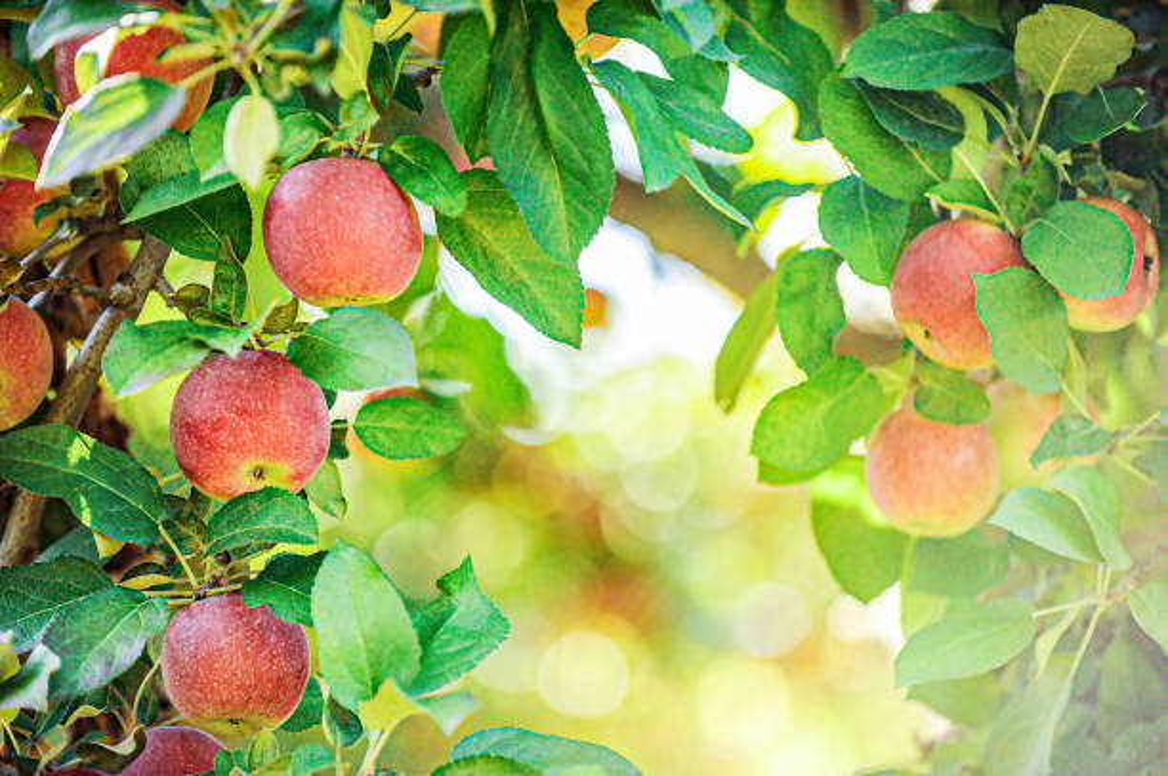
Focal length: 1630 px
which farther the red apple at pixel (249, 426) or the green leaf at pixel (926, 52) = the green leaf
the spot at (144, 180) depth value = 747 millimeters
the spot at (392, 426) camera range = 828 millimeters
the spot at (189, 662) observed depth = 752 millimeters
